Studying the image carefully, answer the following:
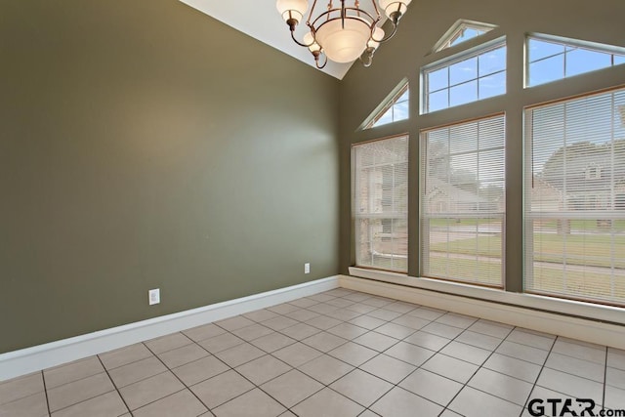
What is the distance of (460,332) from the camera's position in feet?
8.77

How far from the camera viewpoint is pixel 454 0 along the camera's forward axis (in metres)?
3.17

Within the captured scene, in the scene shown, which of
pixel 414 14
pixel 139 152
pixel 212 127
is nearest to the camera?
pixel 139 152

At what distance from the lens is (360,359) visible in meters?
2.20

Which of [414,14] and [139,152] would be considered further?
[414,14]

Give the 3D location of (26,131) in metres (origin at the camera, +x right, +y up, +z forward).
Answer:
(-1.97, 0.53, 2.03)

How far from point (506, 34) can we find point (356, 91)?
178 cm

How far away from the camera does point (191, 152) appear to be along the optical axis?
281cm

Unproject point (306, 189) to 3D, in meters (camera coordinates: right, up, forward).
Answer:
(-0.08, 0.24, 3.85)

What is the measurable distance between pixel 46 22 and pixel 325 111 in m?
2.91

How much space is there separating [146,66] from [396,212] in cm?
303

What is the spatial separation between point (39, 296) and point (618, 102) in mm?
4628

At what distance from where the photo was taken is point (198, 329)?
2.78 meters

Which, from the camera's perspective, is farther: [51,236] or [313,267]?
[313,267]

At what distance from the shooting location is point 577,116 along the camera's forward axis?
8.25ft

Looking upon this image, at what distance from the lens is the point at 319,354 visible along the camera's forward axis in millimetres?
2277

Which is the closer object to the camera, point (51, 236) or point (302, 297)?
point (51, 236)

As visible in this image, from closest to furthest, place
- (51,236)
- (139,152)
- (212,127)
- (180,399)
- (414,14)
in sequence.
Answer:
(180,399)
(51,236)
(139,152)
(212,127)
(414,14)

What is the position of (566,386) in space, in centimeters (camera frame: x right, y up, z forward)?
(159, -111, 184)

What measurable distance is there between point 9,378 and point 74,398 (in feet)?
2.07

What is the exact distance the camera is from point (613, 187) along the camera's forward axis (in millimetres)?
2371

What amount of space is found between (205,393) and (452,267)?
2674mm

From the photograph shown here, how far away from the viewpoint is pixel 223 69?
3045 millimetres
